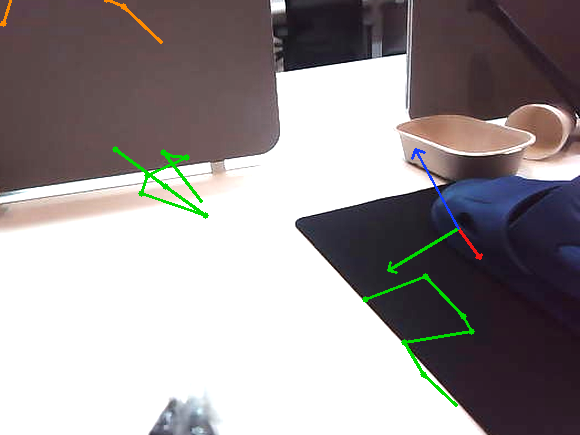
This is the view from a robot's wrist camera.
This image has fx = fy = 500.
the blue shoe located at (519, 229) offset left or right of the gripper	23.6 centimetres right
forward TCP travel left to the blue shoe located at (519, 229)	28.5 centimetres
